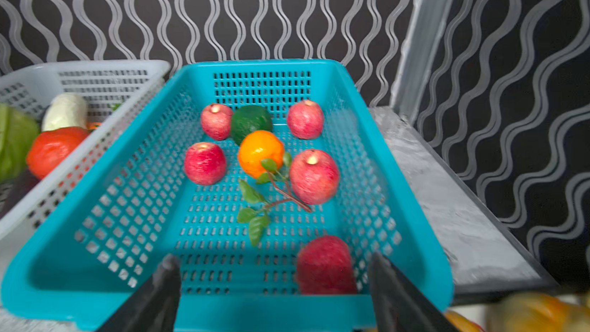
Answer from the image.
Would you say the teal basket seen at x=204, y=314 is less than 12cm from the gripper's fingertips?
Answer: Yep
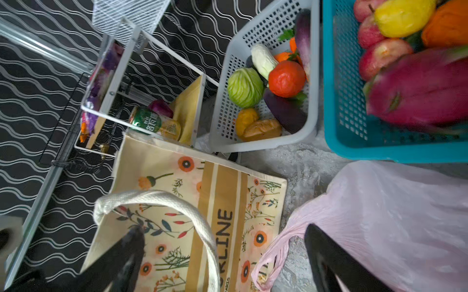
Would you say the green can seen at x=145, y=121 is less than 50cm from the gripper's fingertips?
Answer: Yep
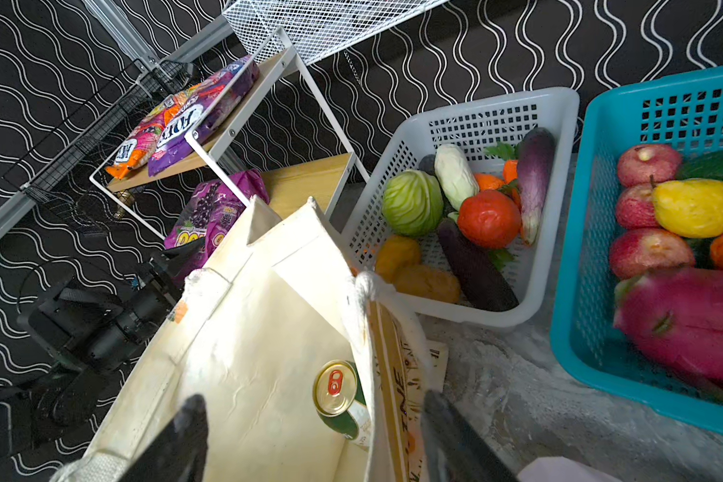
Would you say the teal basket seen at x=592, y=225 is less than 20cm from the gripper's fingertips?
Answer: Nope
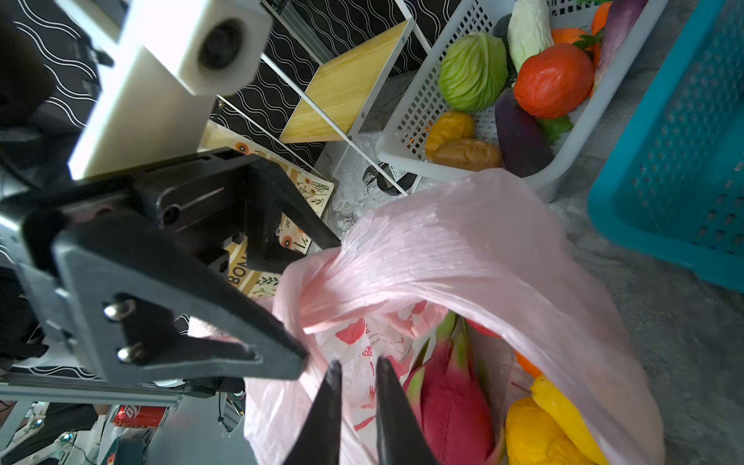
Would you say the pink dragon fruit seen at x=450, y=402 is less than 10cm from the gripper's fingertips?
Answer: Nope
